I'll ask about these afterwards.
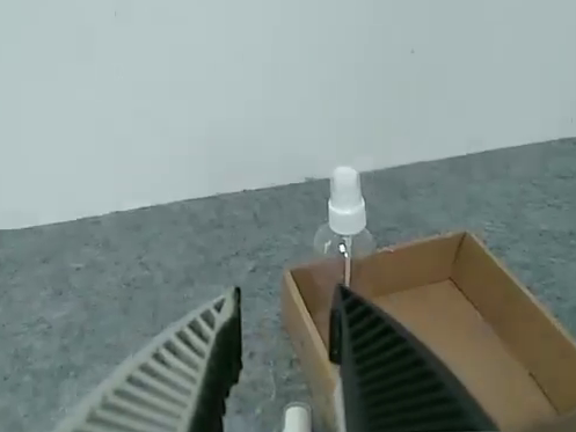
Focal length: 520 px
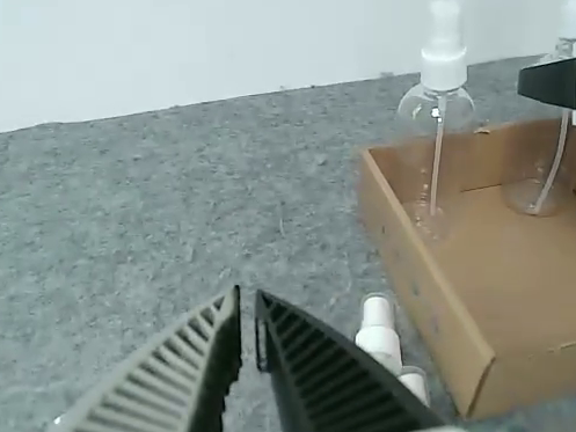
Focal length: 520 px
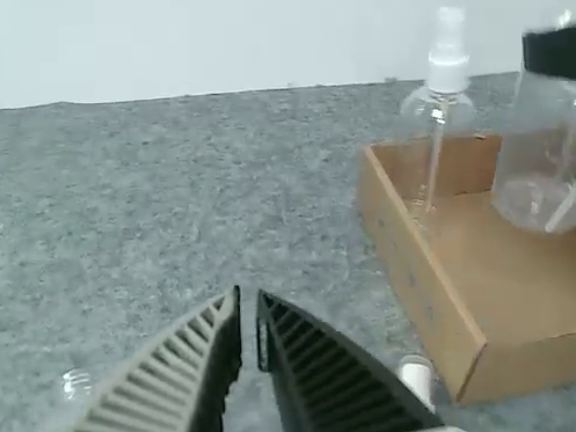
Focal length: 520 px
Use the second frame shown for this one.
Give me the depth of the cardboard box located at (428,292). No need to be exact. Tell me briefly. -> Roughly 32 centimetres from the viewpoint.
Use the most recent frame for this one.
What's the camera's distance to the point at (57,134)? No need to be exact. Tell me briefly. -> 42 centimetres.
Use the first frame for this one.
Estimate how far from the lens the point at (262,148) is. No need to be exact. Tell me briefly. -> Depth: 51 centimetres.
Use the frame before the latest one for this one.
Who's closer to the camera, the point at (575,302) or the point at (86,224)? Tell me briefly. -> The point at (575,302), I think.
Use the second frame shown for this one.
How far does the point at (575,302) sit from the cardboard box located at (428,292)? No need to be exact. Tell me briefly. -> 12 centimetres
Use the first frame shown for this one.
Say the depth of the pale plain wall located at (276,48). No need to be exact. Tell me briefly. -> 45 centimetres from the camera.
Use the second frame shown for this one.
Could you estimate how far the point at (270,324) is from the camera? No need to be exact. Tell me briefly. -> About 12 centimetres from the camera.
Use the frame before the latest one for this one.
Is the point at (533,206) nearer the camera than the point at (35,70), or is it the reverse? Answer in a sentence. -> The point at (533,206) is in front.
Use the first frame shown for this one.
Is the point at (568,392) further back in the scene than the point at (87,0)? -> No.
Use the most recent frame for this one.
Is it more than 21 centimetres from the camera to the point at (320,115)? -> Yes.
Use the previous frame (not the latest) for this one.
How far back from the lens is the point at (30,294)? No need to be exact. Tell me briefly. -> Approximately 40 centimetres.
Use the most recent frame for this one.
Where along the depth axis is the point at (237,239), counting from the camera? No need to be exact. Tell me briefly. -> Depth: 34 centimetres.
